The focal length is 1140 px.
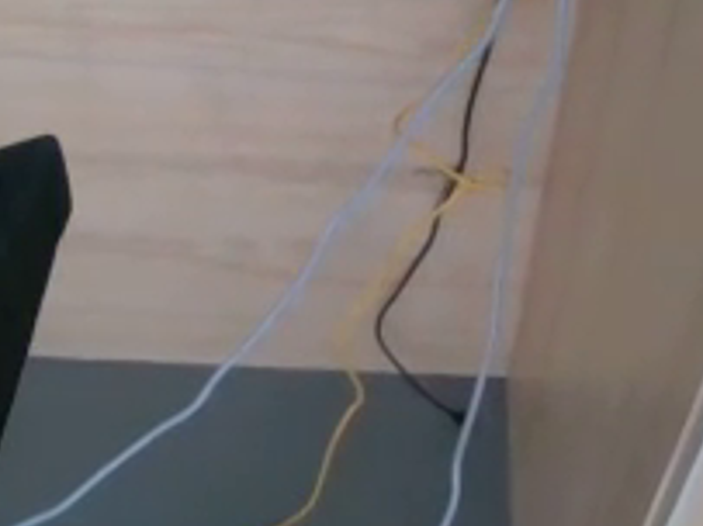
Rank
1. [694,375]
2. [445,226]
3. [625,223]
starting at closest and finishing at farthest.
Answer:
[694,375], [625,223], [445,226]

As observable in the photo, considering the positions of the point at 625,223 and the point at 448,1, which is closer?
the point at 625,223

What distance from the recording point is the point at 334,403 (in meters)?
1.237

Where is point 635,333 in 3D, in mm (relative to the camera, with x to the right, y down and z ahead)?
(160, 41, 637)

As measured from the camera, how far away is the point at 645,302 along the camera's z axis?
0.612 m

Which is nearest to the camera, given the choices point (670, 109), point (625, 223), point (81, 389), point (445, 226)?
point (670, 109)

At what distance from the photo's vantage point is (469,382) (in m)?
1.253

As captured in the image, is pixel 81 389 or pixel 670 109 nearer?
pixel 670 109

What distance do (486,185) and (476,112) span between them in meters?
0.086

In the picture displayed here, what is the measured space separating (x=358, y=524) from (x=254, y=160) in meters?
0.377

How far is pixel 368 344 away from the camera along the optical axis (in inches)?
48.12

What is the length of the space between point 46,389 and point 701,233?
2.969 ft

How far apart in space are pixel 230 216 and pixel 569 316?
15.38 inches

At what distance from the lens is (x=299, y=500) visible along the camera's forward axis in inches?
46.33

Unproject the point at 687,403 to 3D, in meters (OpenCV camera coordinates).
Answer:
(0.156, 0.065, 0.525)

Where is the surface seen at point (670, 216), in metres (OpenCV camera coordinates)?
(0.161, -0.022, 0.570)

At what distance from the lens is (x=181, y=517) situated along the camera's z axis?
1.170m

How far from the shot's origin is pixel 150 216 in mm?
1119

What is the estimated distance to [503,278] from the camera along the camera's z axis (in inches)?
44.46

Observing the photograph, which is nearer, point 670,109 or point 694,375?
point 694,375

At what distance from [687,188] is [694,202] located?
0.056ft

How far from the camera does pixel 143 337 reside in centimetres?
125.9

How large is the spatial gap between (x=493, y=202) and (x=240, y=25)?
11.13 inches
